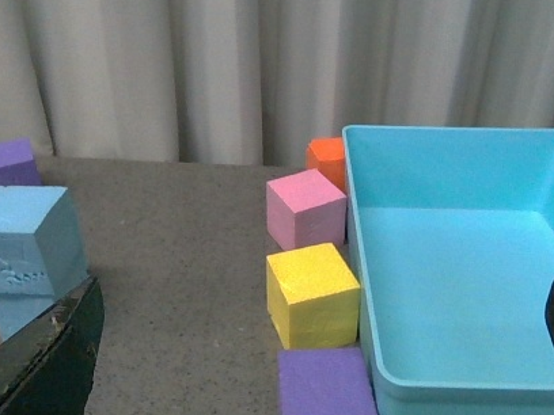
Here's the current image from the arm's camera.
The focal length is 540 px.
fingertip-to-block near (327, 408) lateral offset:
0.03 metres right
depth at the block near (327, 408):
0.33 metres
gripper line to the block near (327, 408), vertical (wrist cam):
0.22 metres down
